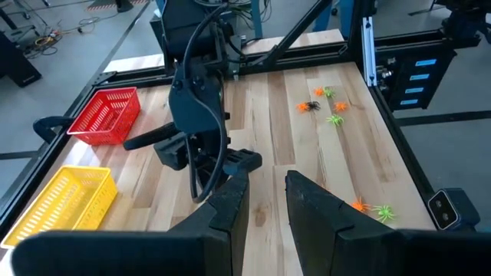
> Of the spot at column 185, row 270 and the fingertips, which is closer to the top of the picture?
the fingertips
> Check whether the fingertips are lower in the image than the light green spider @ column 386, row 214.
no
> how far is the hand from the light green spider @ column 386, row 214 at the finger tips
around 0.344 meters
